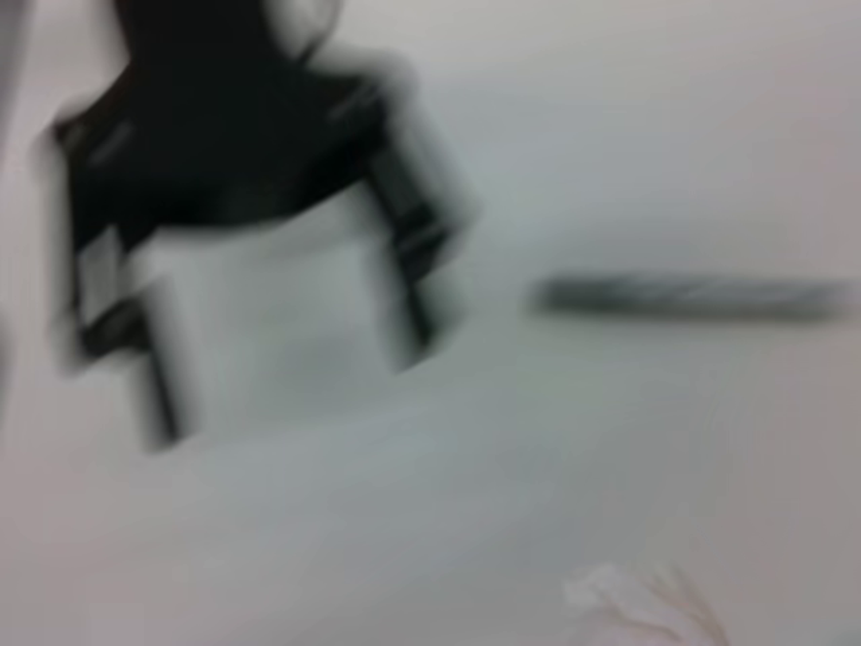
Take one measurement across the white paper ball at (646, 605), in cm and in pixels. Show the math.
Real span ≈ 4.3 cm
Endpoints: (565, 605), (708, 605)
Apparent span = 708 - 565 = 143 px
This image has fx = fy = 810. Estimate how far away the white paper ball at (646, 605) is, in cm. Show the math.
Distance from the camera = focal length * real span / apparent span = 810 * 4.3 / 143 = 24.4 cm
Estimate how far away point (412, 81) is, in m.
0.397
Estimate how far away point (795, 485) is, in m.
0.268
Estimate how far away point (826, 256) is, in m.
0.314
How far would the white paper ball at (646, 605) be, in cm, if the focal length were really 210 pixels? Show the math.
Distance from the camera = focal length * real span / apparent span = 210 * 4.3 / 143 = 6.3 cm
